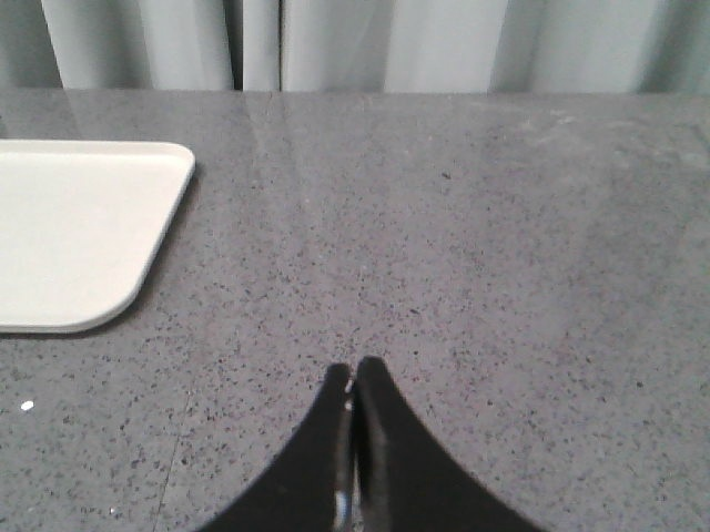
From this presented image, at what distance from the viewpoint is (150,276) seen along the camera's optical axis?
1.159 feet

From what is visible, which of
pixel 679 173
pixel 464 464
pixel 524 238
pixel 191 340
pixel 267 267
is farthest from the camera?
pixel 679 173

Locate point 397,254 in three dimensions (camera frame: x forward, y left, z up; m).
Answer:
(0.377, -0.032, -0.001)

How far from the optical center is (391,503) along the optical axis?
6.5cm

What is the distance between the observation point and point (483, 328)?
32.1 centimetres

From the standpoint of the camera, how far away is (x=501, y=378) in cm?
29.3

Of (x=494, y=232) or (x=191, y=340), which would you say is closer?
(x=191, y=340)

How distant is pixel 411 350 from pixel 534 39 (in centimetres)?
44.5

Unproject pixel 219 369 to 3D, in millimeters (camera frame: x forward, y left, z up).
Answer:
(295, 71, -63)

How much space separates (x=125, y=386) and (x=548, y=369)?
224 mm

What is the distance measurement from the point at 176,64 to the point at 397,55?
0.242 metres

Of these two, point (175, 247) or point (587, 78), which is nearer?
point (175, 247)

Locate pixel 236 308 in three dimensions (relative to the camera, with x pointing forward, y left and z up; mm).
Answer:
(332, 70, -34)

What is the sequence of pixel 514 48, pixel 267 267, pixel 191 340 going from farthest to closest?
pixel 514 48
pixel 267 267
pixel 191 340

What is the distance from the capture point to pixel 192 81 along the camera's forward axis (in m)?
0.607

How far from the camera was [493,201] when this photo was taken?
43.2 centimetres

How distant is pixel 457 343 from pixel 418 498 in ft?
0.829

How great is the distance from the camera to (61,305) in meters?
0.328

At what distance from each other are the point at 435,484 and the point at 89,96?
61.9 cm

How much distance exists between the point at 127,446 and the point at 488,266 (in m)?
0.240

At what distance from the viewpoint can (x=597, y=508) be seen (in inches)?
9.37

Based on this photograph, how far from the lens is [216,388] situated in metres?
0.285

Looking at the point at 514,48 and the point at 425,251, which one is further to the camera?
the point at 514,48
